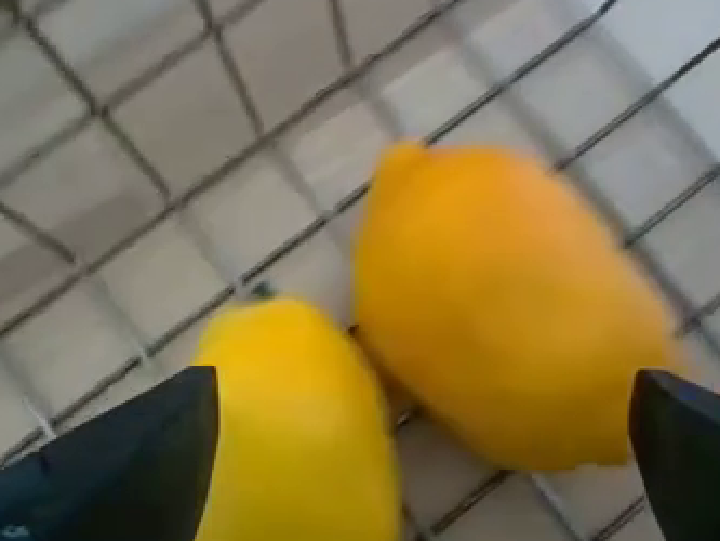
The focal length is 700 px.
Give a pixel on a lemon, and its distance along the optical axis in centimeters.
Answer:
[286, 466], 13.5 centimeters

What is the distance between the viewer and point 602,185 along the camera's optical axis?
185 millimetres

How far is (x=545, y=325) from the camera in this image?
0.13 m

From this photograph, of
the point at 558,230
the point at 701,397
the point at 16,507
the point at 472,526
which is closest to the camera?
the point at 16,507

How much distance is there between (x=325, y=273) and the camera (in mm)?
179

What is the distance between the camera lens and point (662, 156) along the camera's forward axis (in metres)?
0.19

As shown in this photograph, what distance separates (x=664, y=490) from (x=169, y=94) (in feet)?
0.49

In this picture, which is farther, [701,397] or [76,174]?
[76,174]

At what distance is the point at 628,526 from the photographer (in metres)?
0.17

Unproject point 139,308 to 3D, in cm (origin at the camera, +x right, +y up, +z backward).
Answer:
(-5.6, -1.0, -17.6)

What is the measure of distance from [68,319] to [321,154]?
77mm

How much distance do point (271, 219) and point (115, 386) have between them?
58 millimetres

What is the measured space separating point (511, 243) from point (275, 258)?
0.07 metres

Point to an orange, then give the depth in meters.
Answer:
(509, 314), 0.130 meters

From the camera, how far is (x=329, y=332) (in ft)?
0.48

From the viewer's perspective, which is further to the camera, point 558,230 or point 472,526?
point 472,526

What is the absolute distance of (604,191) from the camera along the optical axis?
18.4 centimetres

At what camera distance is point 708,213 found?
0.18m

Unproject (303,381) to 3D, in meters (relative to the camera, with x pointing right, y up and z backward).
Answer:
(-0.011, -0.022, -0.138)
